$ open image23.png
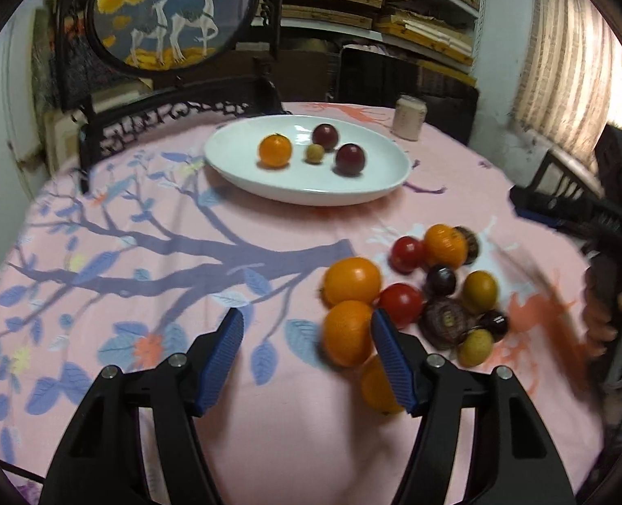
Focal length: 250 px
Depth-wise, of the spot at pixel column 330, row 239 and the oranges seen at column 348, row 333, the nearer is the oranges seen at column 348, row 333.
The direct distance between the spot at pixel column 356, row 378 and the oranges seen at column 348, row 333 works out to 36 mm.
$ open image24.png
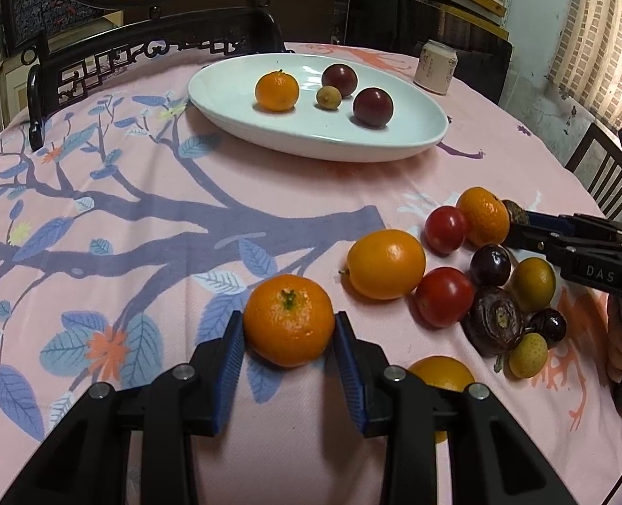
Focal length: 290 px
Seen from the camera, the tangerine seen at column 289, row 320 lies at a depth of 106 mm.
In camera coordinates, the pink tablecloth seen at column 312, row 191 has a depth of 190 mm.
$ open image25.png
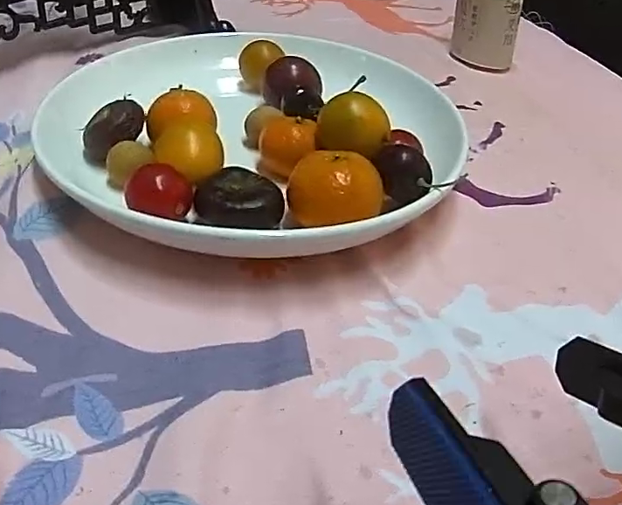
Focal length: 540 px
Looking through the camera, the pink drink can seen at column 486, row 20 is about 448 mm away.
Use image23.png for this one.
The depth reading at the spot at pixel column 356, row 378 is 136 mm.
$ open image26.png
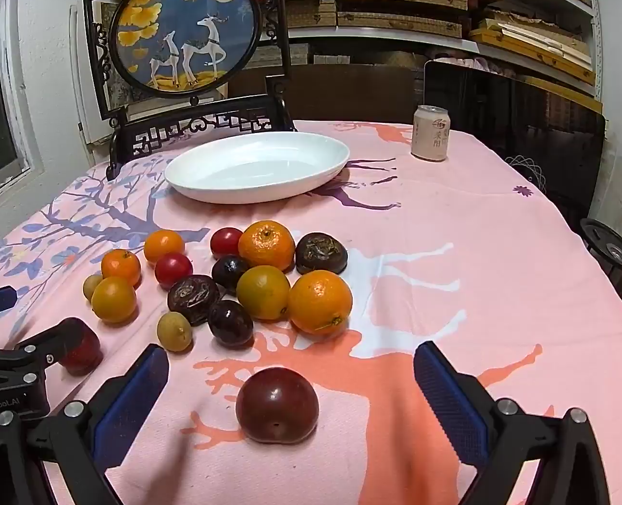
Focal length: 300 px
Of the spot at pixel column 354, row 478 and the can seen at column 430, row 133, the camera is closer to the spot at pixel column 354, row 478.
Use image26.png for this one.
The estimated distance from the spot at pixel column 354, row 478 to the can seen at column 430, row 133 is 477 mm.
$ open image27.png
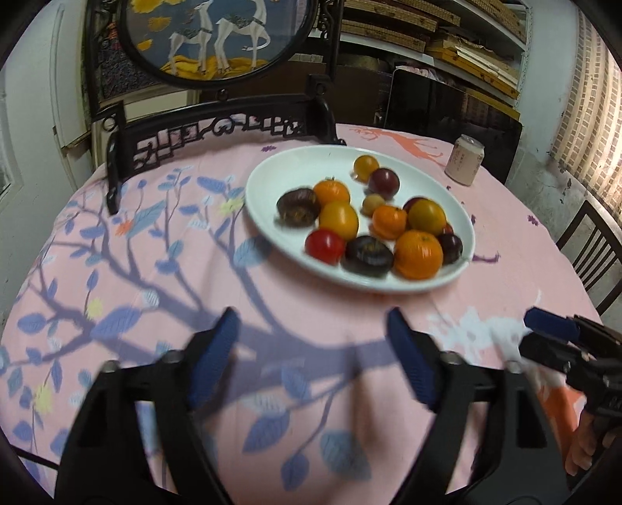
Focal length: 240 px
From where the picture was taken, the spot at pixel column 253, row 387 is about 130 mm away.
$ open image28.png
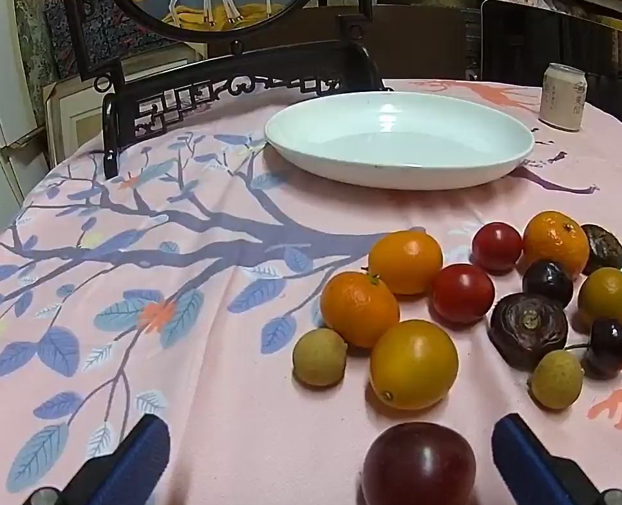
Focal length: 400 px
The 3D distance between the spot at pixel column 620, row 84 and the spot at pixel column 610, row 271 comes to 2114 mm.
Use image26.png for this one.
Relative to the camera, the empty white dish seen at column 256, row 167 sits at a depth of 431 mm.
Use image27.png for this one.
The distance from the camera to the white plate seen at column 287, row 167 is 292 mm.
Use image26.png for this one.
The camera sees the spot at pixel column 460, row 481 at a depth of 102 mm.
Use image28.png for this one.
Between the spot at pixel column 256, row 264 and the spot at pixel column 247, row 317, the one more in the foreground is the spot at pixel column 247, row 317.
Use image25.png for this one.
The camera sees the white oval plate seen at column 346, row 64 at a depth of 388 mm.
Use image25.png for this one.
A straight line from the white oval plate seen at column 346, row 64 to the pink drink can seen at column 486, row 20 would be 168 mm long.
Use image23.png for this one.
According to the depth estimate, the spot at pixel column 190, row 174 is 267 mm from the camera.
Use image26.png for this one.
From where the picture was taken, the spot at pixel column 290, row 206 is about 327 mm away.
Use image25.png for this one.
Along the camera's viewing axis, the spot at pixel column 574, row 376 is 152 mm out.
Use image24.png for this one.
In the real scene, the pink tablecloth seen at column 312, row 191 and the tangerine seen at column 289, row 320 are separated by 107 mm, point to point.
